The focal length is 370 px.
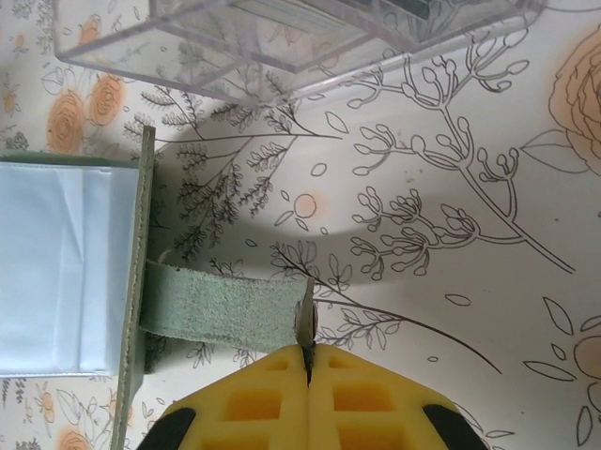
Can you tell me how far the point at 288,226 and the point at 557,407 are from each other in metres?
0.095

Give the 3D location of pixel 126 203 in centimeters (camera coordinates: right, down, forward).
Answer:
(-6.9, -0.8, 14.1)

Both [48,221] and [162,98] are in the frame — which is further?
[162,98]

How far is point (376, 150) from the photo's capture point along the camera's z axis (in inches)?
4.71

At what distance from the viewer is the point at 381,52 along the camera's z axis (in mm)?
119

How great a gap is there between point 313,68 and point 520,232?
8.5 cm

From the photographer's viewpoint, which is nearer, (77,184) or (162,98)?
(77,184)

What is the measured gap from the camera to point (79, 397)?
0.664 ft

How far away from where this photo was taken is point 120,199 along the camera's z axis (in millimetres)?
142

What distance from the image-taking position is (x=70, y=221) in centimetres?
14.6

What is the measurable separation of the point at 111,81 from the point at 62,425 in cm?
19.8

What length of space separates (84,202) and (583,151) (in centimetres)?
16.7

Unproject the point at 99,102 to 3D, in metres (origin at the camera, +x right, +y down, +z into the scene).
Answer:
(-0.112, -0.067, 0.199)

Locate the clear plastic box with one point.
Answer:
(282,38)

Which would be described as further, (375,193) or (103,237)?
(103,237)

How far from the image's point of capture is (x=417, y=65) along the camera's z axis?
113 mm

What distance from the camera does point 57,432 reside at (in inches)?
8.39

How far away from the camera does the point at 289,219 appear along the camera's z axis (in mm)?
136
